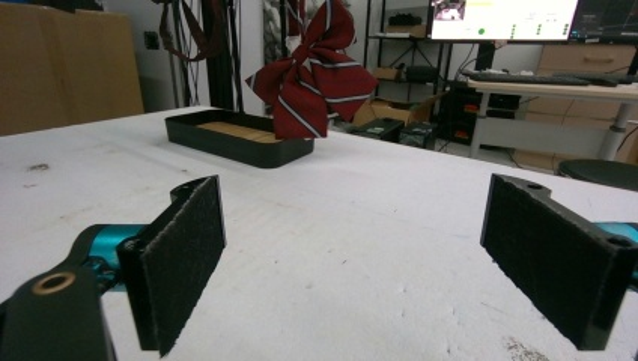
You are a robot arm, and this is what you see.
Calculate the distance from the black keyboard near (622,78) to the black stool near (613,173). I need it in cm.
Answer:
Around 61.9 cm.
